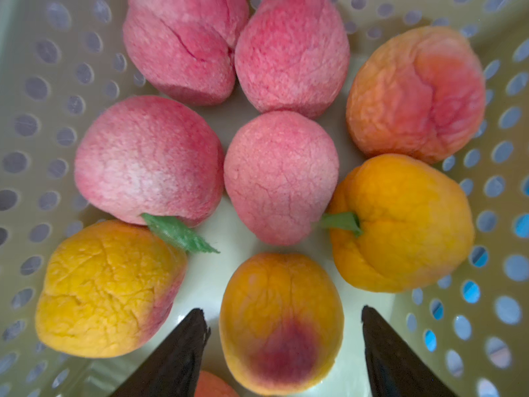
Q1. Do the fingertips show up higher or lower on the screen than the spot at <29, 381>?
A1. The fingertips are higher in the photo.

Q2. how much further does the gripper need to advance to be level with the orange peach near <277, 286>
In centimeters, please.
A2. Approximately 1 cm.

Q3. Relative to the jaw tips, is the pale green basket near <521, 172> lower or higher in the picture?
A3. In the picture, the pale green basket near <521, 172> appears higher than the jaw tips.

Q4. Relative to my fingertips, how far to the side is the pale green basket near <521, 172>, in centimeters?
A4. 9 cm to the right, more or less.

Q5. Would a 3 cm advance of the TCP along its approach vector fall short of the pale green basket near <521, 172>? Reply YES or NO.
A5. NO

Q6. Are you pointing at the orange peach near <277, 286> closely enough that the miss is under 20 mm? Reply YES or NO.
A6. YES

